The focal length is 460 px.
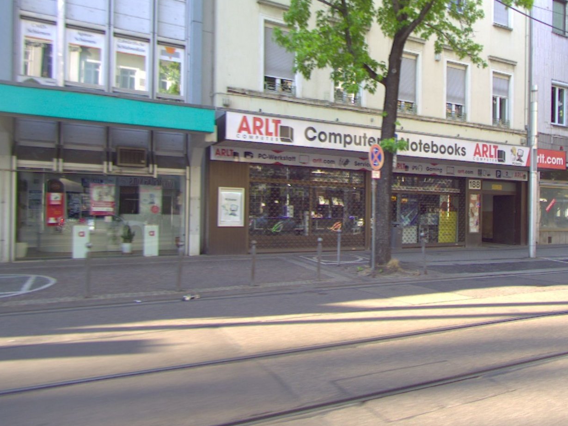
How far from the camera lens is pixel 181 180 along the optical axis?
14563 millimetres

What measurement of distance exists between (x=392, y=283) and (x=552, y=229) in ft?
47.6

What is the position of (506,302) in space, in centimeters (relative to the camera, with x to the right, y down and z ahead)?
(393, 153, 764)

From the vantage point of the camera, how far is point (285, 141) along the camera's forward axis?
13.0 meters

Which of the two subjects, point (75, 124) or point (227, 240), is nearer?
point (75, 124)

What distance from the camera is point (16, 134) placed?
12.9 metres

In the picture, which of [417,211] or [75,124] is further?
[417,211]

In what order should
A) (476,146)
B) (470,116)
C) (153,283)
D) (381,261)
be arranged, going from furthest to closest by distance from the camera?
(470,116) → (476,146) → (381,261) → (153,283)

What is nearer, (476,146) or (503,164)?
(476,146)

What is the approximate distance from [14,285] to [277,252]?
7.23m

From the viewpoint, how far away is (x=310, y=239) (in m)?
15.4

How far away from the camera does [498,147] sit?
1629cm

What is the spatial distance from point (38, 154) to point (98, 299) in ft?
20.0

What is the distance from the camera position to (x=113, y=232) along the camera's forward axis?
15461mm

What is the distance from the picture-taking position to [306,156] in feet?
50.0

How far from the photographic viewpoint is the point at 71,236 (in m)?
13.2

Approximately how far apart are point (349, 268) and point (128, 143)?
7310mm

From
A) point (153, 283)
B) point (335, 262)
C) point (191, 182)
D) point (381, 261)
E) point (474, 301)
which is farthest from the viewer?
point (191, 182)

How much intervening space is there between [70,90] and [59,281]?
18.0ft

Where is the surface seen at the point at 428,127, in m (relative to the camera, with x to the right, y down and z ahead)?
(5.67, -3.24, 17.35)

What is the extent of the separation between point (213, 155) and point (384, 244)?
5.89m

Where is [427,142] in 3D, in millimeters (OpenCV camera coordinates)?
(4891, -2303, 15024)

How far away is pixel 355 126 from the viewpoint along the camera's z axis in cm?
1615
